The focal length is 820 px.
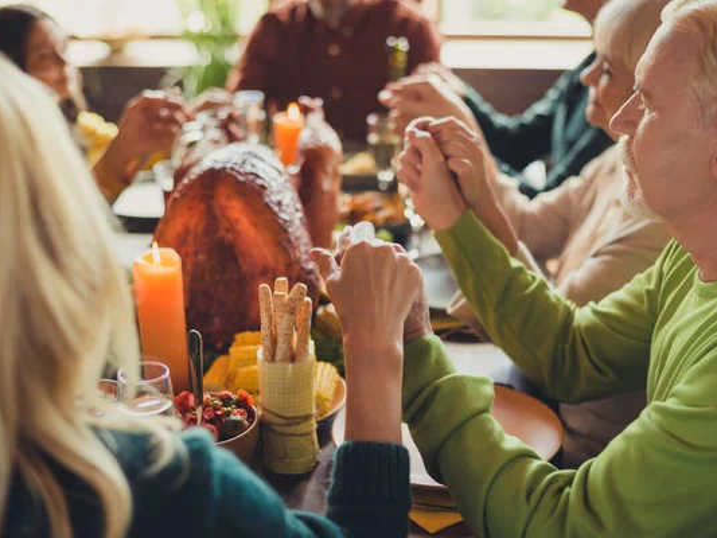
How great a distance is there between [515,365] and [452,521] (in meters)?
0.49

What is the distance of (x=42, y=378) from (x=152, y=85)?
4.14 metres

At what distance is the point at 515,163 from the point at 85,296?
265 centimetres

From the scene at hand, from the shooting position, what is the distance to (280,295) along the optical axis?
107cm

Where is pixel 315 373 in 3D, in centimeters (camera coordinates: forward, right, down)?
(125, -7, 16)

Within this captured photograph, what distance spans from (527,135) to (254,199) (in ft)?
6.31

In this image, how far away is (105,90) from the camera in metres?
4.52

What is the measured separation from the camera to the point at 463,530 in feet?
3.51

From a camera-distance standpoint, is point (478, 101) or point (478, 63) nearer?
point (478, 101)

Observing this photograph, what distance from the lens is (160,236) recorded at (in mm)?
1445

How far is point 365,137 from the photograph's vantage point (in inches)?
147

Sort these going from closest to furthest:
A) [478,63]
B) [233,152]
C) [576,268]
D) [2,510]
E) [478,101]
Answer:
[2,510]
[233,152]
[576,268]
[478,101]
[478,63]

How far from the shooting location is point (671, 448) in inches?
36.8

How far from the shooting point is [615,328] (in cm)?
139

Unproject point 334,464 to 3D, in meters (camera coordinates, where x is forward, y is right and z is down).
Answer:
(0.93, -0.03, 0.22)

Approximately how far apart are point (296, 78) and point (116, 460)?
10.6ft

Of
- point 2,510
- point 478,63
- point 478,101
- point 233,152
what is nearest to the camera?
point 2,510

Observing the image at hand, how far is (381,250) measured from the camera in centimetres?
101

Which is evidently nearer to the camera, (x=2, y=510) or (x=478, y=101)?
(x=2, y=510)

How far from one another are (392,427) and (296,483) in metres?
0.23

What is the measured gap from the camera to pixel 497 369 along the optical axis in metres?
1.53

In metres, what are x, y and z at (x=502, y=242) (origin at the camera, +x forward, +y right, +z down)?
(1.61, 0.29, -0.05)

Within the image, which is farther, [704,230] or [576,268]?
[576,268]
